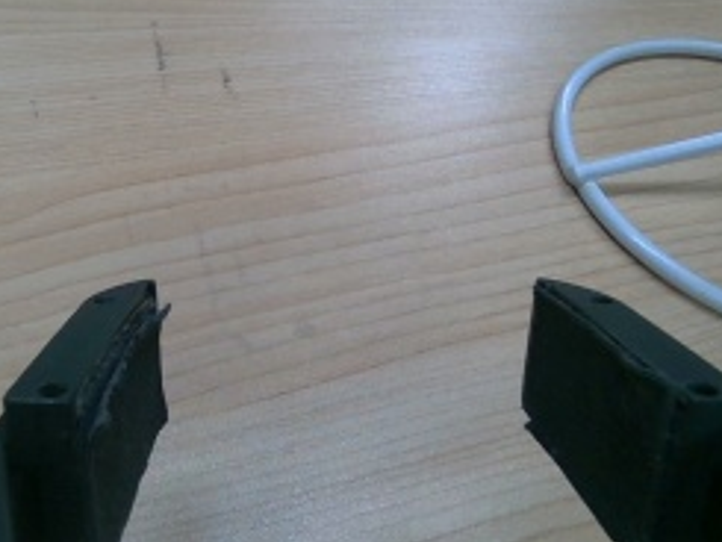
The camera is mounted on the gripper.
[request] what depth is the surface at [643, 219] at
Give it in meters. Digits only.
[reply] 0.204
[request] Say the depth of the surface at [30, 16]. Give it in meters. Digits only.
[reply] 0.218
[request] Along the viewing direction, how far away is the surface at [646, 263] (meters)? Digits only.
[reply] 0.190
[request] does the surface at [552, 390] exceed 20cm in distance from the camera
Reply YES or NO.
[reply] NO
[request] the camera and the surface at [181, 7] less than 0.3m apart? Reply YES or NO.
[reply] YES
